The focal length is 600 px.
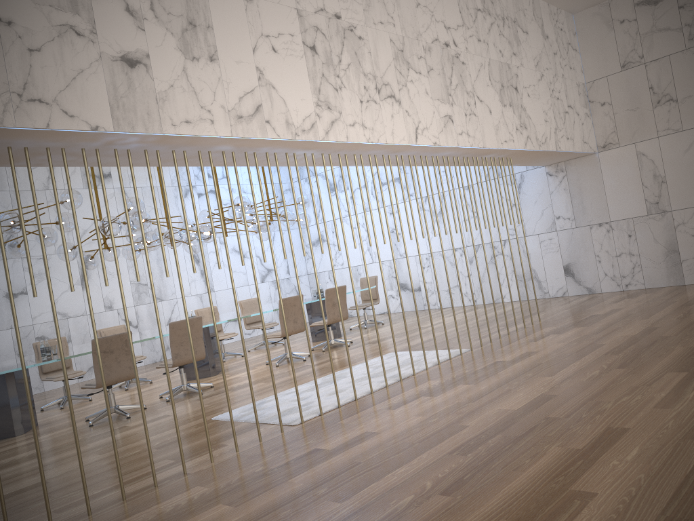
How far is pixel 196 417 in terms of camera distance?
21.0 feet

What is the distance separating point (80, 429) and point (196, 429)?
6.44 feet

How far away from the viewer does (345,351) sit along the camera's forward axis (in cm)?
932

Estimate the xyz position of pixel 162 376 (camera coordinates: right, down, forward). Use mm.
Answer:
(-3122, 1972, 10196)

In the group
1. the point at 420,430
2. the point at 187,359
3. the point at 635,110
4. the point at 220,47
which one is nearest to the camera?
the point at 420,430

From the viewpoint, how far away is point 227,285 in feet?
46.7

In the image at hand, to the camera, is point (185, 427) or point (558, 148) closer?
point (185, 427)

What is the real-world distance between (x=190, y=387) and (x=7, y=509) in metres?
3.56

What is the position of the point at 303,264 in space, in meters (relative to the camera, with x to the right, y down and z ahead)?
(-1.17, 0.12, 16.08)

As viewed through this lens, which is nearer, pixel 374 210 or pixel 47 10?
pixel 47 10

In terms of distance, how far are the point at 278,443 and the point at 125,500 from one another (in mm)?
1228

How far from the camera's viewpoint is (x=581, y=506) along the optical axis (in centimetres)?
284

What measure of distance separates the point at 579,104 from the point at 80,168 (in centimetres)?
955

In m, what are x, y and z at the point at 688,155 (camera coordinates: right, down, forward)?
(5.53, -1.71, 9.75)

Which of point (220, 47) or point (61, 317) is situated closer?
point (220, 47)

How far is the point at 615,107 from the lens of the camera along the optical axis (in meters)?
10.4

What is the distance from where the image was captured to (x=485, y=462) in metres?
3.61

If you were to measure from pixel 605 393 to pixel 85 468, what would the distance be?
432 cm

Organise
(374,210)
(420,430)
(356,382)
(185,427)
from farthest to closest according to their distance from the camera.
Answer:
(374,210) → (356,382) → (185,427) → (420,430)

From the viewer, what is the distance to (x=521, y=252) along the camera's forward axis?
11905 mm

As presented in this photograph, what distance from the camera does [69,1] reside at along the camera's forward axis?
402 cm

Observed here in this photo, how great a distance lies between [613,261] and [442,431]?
7.62 m

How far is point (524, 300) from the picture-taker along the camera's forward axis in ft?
39.1
